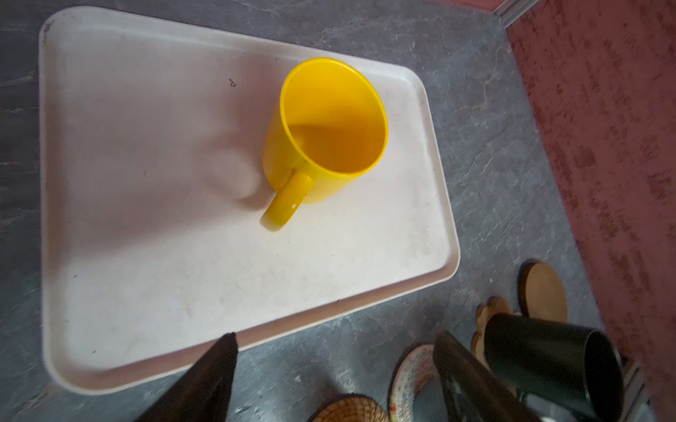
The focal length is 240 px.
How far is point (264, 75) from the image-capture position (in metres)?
0.251

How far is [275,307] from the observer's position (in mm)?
216

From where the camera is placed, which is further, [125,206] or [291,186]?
[125,206]

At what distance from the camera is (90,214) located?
0.175m

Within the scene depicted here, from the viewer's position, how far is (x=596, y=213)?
48.0cm

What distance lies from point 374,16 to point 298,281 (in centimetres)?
35.5

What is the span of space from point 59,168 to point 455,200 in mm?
411

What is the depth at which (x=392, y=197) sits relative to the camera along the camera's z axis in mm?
294

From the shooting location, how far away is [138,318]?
0.576 feet

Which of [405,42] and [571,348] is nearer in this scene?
[571,348]

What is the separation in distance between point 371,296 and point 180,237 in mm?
188

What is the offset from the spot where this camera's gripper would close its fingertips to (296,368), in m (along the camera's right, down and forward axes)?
(-0.035, 0.085, 0.123)

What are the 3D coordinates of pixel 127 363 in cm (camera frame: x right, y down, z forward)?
(-14.8, 10.3, 16.9)

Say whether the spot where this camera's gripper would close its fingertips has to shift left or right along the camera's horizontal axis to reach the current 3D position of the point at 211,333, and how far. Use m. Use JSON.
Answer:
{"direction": "left", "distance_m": 0.100}

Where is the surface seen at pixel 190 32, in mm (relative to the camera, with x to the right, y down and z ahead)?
(-136, -154, 222)

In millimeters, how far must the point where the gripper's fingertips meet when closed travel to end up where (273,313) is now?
138

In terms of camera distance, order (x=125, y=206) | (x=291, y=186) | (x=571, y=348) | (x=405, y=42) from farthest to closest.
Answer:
(x=405, y=42), (x=571, y=348), (x=125, y=206), (x=291, y=186)

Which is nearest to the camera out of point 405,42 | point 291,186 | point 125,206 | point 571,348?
point 291,186

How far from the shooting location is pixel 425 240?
30.4cm

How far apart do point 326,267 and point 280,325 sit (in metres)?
0.065

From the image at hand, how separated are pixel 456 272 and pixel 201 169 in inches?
12.67

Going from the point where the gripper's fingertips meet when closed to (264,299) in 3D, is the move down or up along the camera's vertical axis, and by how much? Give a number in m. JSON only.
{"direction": "down", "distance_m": 0.025}

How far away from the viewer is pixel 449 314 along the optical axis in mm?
302

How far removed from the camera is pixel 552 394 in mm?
245

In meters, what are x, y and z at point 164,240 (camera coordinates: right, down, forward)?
(-0.137, 0.023, 0.191)

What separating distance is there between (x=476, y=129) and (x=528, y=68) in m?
0.297
